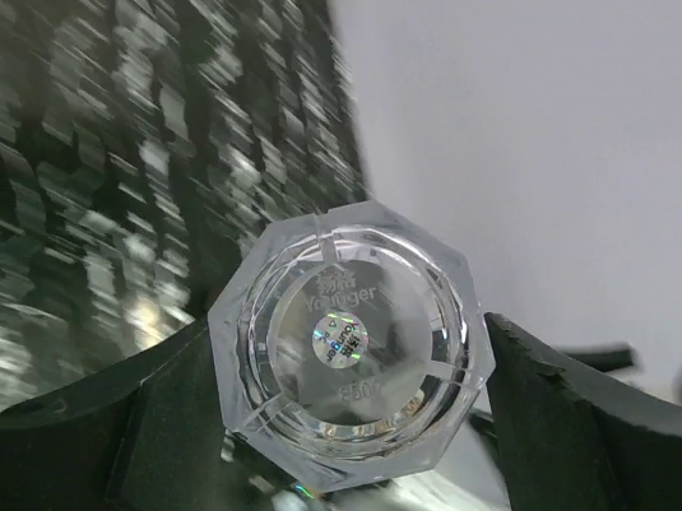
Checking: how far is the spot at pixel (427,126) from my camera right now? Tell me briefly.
The distance from the camera to the spot at pixel (427,126) is 0.840 metres.

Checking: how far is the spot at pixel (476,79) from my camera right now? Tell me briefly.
The distance from the camera to the spot at pixel (476,79) is 0.774 metres.

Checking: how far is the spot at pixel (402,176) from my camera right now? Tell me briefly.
The distance from the camera to the spot at pixel (402,176) is 0.882 metres.

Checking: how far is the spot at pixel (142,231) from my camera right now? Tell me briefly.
The distance from the camera to the spot at pixel (142,231) is 0.557 metres.

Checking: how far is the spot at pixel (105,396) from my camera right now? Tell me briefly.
The distance from the camera to the spot at pixel (105,396) is 0.085 metres.

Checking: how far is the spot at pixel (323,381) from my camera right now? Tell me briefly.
The distance from the camera to the spot at pixel (323,381) is 0.125 metres.

